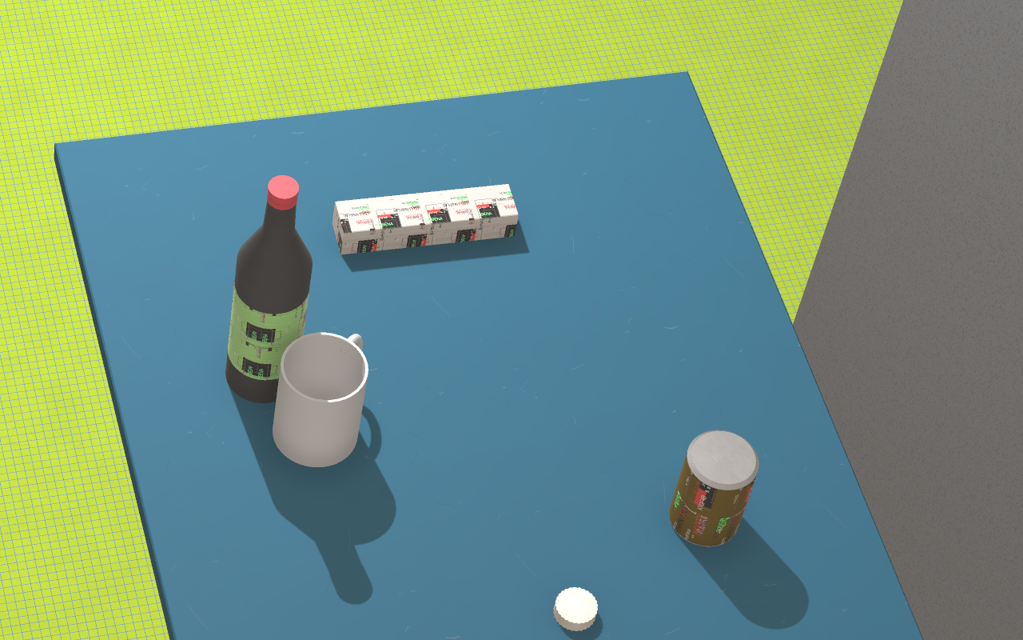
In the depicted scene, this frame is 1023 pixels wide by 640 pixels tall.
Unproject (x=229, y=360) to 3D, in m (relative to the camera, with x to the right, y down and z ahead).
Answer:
(-0.292, 0.042, 3.049)

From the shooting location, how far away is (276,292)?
2925 millimetres

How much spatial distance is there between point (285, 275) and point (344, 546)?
28.3cm

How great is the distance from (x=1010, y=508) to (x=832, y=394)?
1.692ft

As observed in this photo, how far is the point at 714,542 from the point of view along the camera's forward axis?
3.022m

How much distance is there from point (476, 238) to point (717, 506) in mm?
460

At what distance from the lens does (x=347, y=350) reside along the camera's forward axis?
3.002m

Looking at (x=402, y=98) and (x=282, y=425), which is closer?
(x=282, y=425)

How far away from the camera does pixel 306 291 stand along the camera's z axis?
2959 mm

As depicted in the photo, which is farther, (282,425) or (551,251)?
(551,251)

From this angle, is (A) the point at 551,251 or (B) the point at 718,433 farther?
(A) the point at 551,251

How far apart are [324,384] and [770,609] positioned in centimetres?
51.5

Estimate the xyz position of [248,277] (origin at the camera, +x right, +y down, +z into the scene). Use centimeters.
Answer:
(-26.2, -4.3, 292.6)

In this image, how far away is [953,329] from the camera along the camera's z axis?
3461mm

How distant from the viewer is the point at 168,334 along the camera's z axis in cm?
310.7

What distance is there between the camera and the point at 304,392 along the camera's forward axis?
120.66 inches

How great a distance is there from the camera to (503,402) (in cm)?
311.3

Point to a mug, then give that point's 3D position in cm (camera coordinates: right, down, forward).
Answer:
[320,398], at (-20.0, 8.2, 307.7)

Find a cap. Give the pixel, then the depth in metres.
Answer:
(575, 609), 2.945 metres
